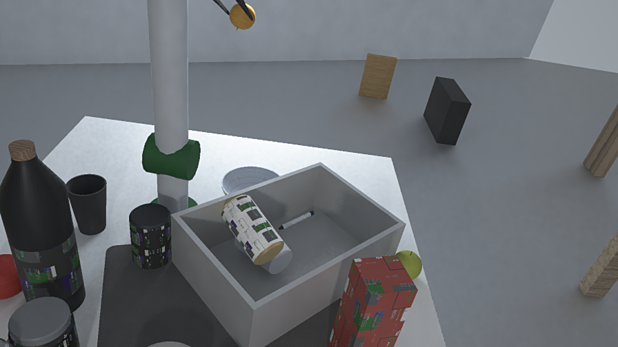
What's the depth to the jar located at (43, 324)?

597 mm

What's the depth to pixel (387, 225)?

926 mm

What's the depth to the can located at (252, 229)?

794 mm

What's the depth to pixel (316, 192)?

1073 mm

What's the depth to pixel (203, 228)?

874 mm

What's the depth to the cup located at (90, 204)?

850 mm

